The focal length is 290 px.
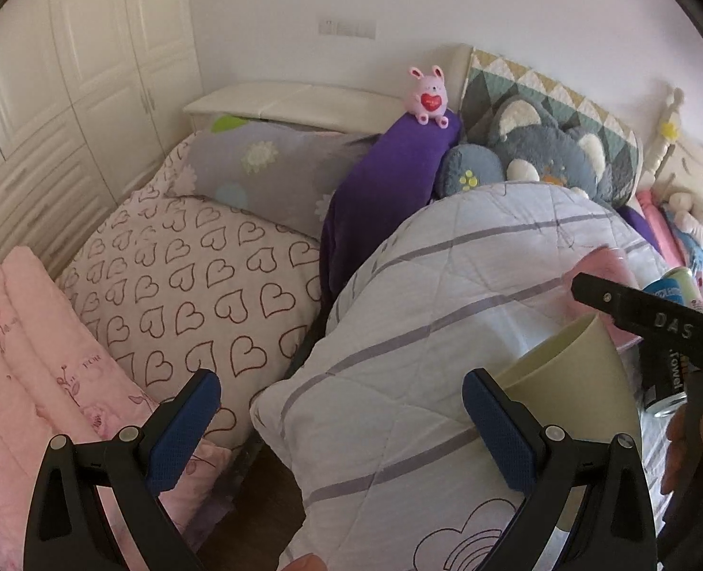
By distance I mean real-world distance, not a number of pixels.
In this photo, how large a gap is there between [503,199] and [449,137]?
52.6 cm

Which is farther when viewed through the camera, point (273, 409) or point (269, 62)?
point (269, 62)

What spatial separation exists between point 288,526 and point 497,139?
1186 millimetres

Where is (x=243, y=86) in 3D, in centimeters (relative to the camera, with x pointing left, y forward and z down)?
(51.2, 111.1, -96.4)

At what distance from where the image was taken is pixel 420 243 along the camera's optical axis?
8.57 inches

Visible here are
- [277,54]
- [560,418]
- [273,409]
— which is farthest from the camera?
[277,54]

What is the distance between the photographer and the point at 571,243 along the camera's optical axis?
9.09 inches

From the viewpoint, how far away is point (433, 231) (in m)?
0.23

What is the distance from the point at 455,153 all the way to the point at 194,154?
32.41 inches

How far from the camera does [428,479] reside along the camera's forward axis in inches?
4.72

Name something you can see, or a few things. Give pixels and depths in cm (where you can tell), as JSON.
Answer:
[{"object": "folded pink blanket", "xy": [26, 364]}, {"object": "pale green cup", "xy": [579, 382], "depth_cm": 8.5}]

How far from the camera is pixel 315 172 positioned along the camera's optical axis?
28.81 inches

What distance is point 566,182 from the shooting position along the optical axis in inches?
23.93

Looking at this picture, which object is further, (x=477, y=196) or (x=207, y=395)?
(x=477, y=196)

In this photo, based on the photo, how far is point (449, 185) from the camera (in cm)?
66.7

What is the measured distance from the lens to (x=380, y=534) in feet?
0.34

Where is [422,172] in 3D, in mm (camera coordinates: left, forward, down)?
(-145, 549, -226)

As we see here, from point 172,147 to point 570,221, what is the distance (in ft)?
5.92
